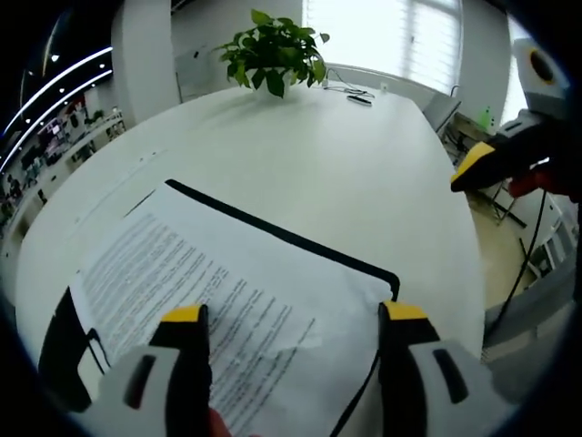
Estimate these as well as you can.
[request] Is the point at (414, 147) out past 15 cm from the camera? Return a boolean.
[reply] True
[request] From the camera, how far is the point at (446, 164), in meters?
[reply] 0.311 m.
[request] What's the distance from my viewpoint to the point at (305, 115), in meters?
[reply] 0.452 m.
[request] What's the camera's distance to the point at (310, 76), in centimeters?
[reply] 57.3 cm.
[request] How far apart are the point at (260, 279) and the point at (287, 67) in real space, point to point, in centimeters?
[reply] 60.8 cm.
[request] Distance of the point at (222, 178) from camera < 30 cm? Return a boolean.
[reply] True
